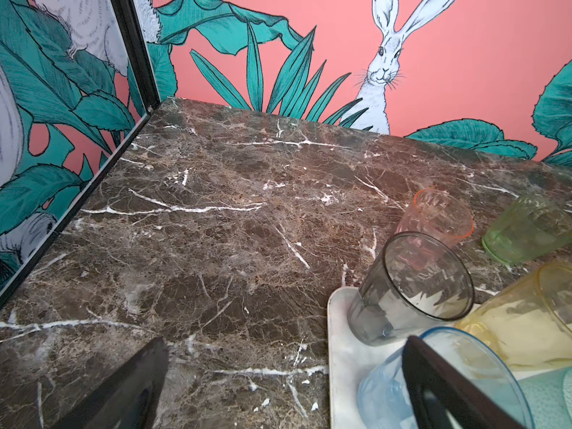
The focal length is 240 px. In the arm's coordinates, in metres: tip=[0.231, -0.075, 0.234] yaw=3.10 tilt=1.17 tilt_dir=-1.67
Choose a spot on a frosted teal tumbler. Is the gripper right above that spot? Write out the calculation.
Frosted teal tumbler: pixel (570, 415)
Where the gripper would land: (250, 404)
Gap right in the picture ~ 0.245 m
Gap up in the picture ~ -0.016 m
Picture right, in the arm's axes = (cos(yaw), sin(yaw)) = (cos(3.10), sin(3.10)) = (-0.999, 0.042)
Picture up, in the arm's axes = (-sin(yaw), cos(yaw)) = (-0.042, -0.999)
Move = gap right * picture right + gap up * picture up = 0.245 * (-0.999, 0.042) + (-0.016) * (-0.042, -0.999) = (-0.244, 0.026) m
New position = tip + move = (0.231, -0.075) + (-0.244, 0.026) = (-0.013, -0.049) m
Length of the move = sqrt((-0.244)**2 + 0.026**2) = 0.245 m
Lined up (within 0.02 m)? 0.245 >= 0.02, so no
